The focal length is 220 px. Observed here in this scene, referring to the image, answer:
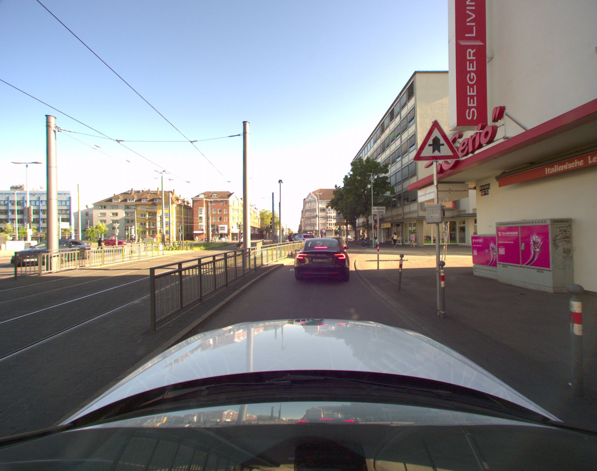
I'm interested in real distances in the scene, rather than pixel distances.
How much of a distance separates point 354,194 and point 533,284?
24493mm

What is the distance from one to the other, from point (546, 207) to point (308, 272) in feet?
21.3

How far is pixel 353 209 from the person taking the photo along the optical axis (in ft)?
91.7

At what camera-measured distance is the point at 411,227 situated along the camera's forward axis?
28917 mm

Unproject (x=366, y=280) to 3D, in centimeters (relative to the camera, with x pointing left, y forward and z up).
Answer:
(-208, 734, -151)

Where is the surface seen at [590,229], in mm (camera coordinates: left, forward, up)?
(-6269, 4869, 102)

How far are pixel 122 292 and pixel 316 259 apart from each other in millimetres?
5253

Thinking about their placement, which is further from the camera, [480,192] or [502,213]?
[480,192]

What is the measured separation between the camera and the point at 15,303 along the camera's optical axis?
4.94m

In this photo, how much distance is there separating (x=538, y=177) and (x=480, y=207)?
7.34 ft

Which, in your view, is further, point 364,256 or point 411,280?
point 364,256

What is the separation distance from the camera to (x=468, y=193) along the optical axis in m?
8.09

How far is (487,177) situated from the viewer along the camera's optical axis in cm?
748

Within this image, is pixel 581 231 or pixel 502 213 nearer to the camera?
pixel 581 231

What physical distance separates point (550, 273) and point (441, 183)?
4.03m

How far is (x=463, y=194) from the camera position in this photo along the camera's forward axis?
811 cm

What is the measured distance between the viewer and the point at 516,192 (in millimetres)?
6486

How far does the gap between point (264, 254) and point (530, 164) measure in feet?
30.2

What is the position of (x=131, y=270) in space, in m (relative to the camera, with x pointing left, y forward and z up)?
(7.43, 9.72, -1.57)

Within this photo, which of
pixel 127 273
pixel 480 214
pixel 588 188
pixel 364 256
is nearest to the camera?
pixel 588 188

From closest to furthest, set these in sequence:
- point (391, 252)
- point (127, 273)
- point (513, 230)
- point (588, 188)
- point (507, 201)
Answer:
point (588, 188)
point (513, 230)
point (507, 201)
point (127, 273)
point (391, 252)

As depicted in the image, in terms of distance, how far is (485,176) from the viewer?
294 inches

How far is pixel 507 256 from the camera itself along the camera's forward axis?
6.28 meters
